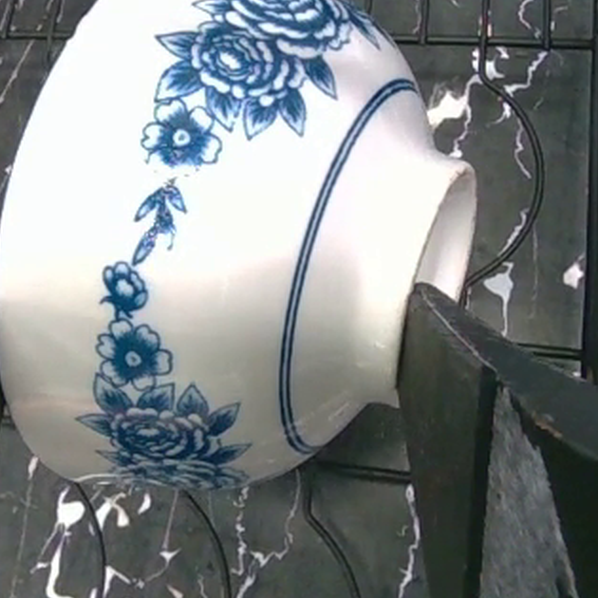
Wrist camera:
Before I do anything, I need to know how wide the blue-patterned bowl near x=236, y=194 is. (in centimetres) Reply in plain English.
Width-wise, the blue-patterned bowl near x=236, y=194 comes in at 7.1 centimetres.
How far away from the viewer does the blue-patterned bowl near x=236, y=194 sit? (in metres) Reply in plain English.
Relative to the camera, the blue-patterned bowl near x=236, y=194 sits at a depth of 0.124 metres.
